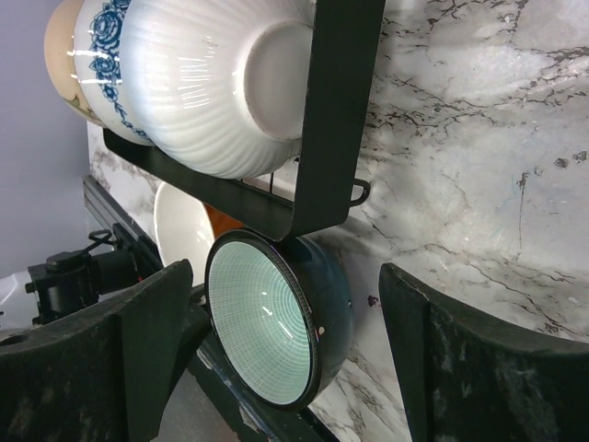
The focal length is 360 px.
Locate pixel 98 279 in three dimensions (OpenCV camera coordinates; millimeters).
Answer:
(-290, 82, 523)

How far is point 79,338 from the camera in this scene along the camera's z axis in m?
0.076

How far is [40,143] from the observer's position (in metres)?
0.672

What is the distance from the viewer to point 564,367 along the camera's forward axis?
1.79 inches

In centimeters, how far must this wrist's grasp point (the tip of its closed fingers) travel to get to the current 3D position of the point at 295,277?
5.1

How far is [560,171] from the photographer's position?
15.8cm

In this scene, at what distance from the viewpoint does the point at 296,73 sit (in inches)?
6.62

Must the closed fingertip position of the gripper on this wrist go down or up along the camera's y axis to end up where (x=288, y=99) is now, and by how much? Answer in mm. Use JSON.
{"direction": "up", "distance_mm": 78}

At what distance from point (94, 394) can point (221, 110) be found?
0.121 metres

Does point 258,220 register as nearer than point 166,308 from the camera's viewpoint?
No

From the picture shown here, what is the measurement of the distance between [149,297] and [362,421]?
0.769 feet

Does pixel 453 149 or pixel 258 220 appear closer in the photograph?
pixel 453 149

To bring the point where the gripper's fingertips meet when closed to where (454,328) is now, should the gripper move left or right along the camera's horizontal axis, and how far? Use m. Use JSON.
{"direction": "right", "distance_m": 0.041}

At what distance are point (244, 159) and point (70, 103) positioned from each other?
0.687ft

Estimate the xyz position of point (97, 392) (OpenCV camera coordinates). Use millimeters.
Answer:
(-45, 38, 81)

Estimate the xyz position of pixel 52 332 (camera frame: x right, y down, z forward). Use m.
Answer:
(-0.054, 0.024, 0.079)

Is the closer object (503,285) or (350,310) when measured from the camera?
(503,285)

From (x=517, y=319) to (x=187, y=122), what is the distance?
19.0cm

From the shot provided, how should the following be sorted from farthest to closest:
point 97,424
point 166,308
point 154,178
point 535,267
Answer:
1. point 154,178
2. point 535,267
3. point 166,308
4. point 97,424

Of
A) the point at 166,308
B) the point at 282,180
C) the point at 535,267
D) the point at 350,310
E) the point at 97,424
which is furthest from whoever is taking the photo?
the point at 282,180

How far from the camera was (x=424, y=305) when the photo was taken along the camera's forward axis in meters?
0.096

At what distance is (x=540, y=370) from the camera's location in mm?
50

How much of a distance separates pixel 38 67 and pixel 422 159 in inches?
27.82

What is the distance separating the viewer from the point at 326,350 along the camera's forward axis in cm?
19.9

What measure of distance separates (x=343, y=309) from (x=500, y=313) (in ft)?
0.274

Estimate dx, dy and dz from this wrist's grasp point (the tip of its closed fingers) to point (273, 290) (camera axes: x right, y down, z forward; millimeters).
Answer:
(-12, 30, 119)

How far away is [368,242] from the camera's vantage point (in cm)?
24.3
